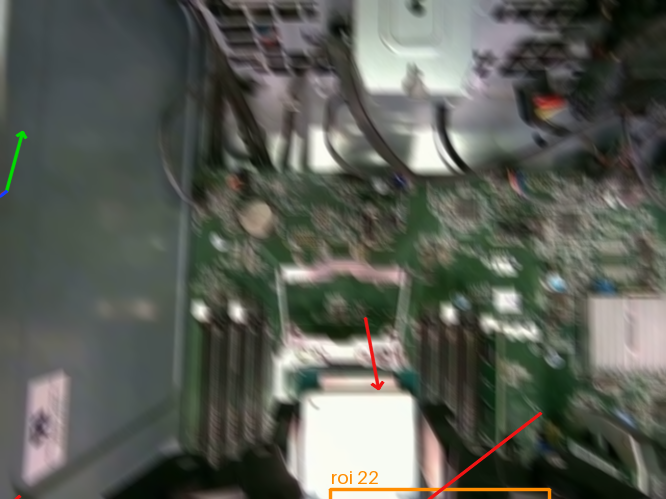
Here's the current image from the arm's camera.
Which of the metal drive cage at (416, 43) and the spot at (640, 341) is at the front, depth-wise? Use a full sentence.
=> Of the metal drive cage at (416, 43) and the spot at (640, 341), the shallower in depth is the metal drive cage at (416, 43).
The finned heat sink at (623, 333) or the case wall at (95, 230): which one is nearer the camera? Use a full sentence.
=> Of the finned heat sink at (623, 333) and the case wall at (95, 230), the lower depth value goes to the case wall.
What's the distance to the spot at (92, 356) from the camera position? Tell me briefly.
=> The spot at (92, 356) is at a depth of 15.2 centimetres.
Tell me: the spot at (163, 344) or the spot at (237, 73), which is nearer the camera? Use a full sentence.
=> Measured from the camera, the closer of the spot at (163, 344) and the spot at (237, 73) is the spot at (163, 344).
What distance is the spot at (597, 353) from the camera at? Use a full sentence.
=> The spot at (597, 353) lies at roughly 22.4 centimetres from the camera.
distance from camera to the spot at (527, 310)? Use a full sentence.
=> The camera is separated from the spot at (527, 310) by 23.5 centimetres.
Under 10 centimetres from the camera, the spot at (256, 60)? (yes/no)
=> No.
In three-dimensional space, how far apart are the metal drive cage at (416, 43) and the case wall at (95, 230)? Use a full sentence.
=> The case wall at (95, 230) lies at a distance from the metal drive cage at (416, 43) of about 14.3 centimetres.
